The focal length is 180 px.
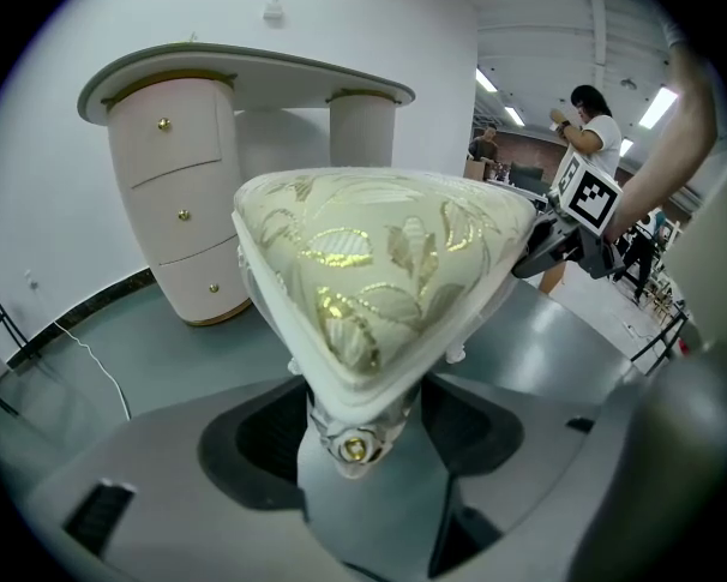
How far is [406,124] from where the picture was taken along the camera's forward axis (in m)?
1.022

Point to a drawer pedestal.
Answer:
(175,213)

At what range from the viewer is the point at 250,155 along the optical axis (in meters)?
0.500

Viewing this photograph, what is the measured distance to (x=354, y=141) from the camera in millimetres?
650

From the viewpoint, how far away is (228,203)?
0.464m

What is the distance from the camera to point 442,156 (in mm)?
1333

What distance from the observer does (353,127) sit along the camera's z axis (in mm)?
613

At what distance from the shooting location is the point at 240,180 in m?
0.477

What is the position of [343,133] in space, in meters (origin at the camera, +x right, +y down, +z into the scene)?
(-0.089, -0.697, 0.649)

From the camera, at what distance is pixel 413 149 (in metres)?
1.179

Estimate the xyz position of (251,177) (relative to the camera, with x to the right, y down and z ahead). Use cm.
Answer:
(-41.4, -41.9, 53.9)

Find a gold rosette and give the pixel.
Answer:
(354,449)
